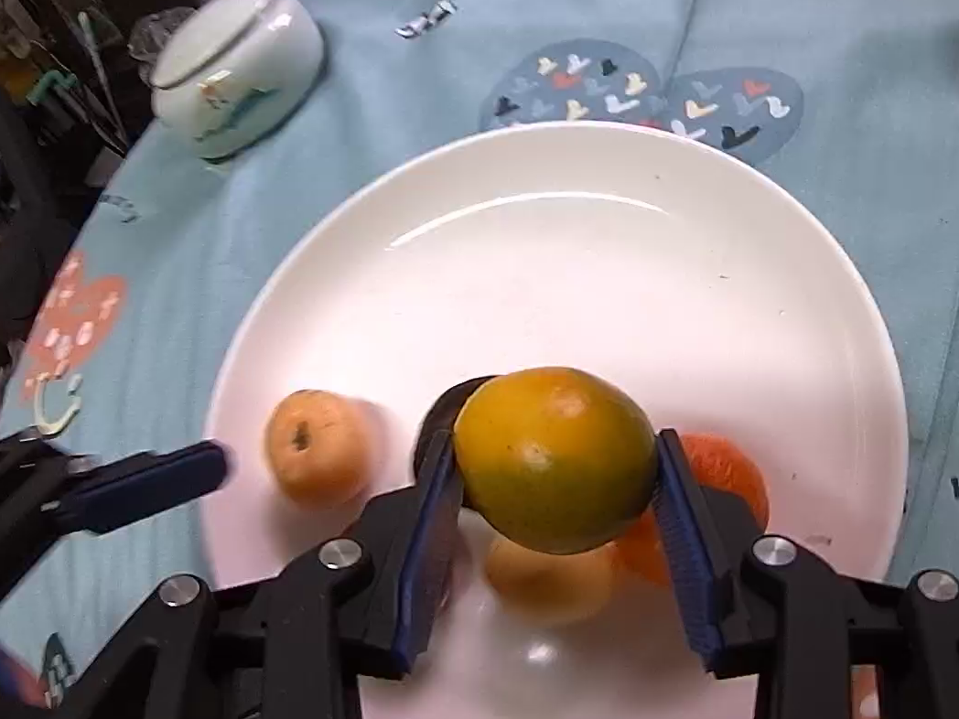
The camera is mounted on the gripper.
What does the yellow-orange citrus at x=558, y=457 measure across?
a) 38 mm b) 18 mm c) 4 mm d) 8 mm
Answer:
a
